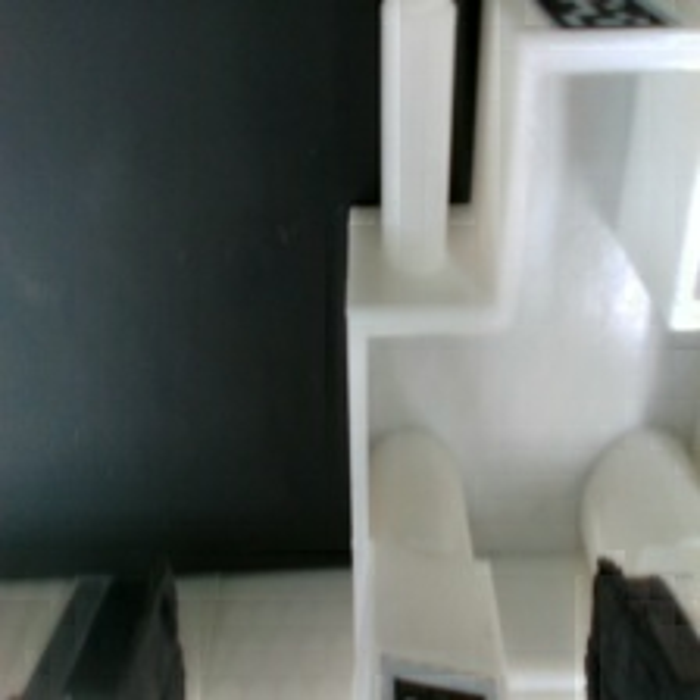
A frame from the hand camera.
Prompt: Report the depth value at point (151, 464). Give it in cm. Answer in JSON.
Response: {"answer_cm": 15.4}

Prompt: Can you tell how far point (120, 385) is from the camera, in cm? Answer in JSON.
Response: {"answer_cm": 14.6}

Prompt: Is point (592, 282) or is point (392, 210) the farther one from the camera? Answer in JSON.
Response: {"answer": "point (592, 282)"}

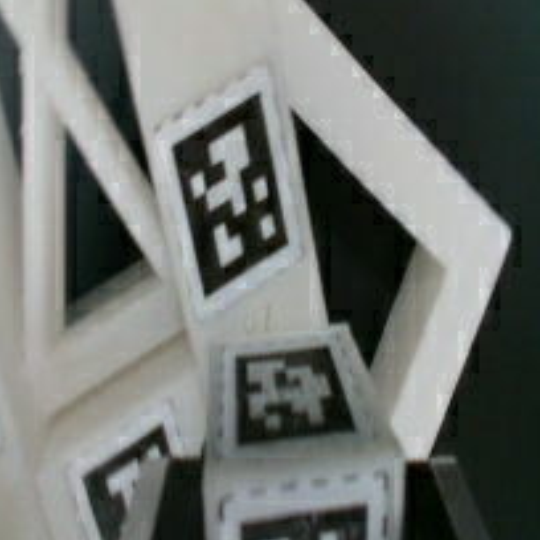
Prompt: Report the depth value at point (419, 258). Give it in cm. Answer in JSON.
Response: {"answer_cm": 19.2}

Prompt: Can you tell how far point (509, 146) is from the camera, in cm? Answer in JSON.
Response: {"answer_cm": 19.7}

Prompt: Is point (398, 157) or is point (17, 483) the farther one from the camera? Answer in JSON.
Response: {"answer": "point (398, 157)"}

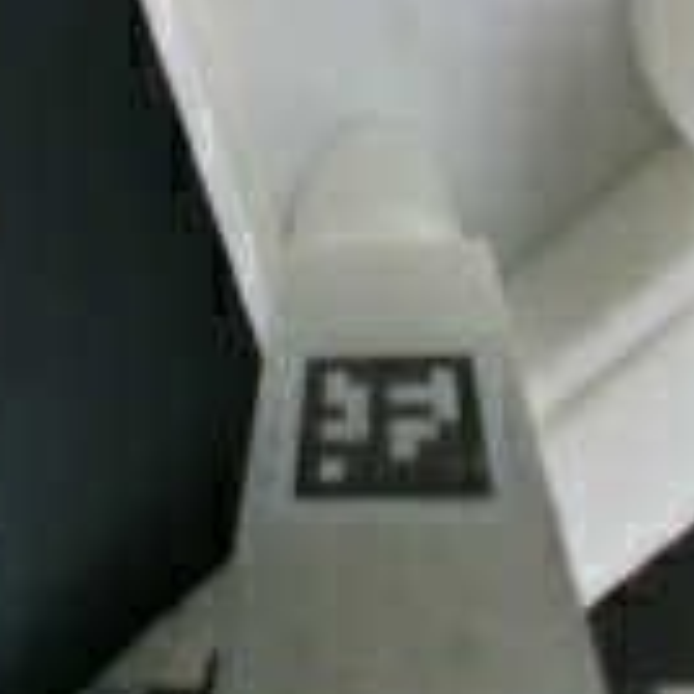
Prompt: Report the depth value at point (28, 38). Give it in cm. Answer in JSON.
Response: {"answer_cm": 14.6}

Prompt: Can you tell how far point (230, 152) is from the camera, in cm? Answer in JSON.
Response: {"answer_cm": 13.0}

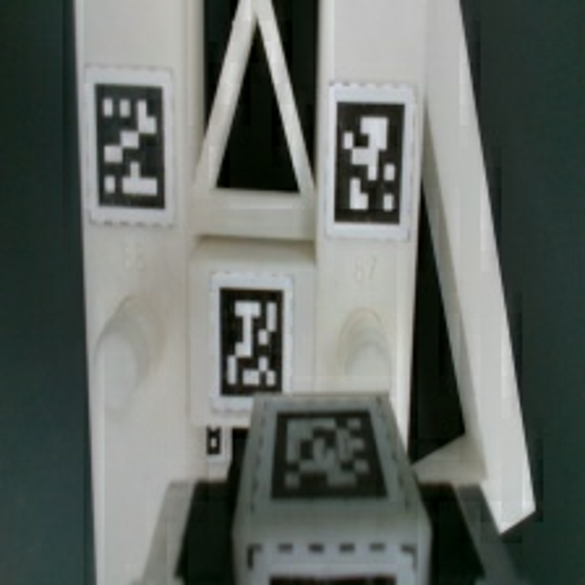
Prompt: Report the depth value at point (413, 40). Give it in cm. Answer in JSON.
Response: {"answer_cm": 12.0}

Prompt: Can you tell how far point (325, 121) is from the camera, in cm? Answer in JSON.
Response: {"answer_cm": 12.2}

